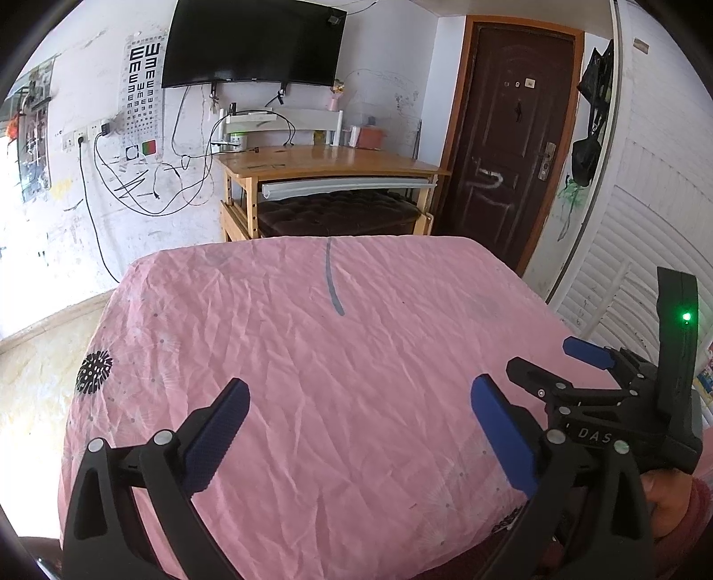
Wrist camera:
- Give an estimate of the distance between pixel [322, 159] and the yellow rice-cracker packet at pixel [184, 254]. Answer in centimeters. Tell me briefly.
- The camera can't see the yellow rice-cracker packet from here.
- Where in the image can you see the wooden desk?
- [330, 167]
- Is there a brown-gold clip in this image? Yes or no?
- no
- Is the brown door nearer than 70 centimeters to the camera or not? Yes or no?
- no
